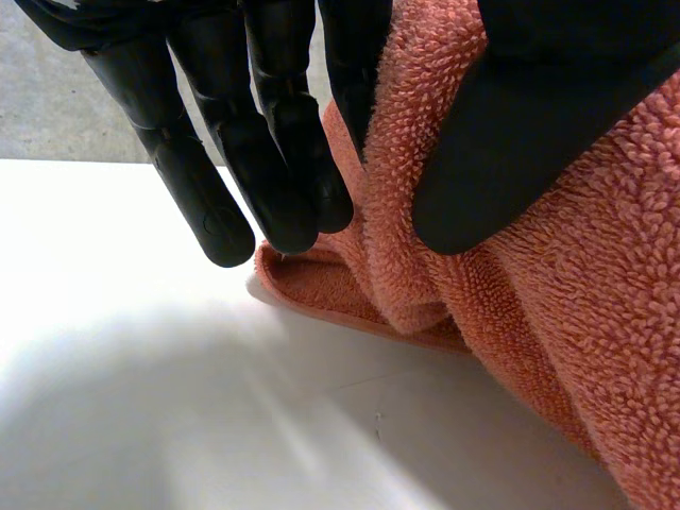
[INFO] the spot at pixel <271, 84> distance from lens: 14 centimeters
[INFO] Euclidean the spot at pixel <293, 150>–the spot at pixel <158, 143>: 4 centimeters
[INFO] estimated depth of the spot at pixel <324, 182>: 13 centimeters
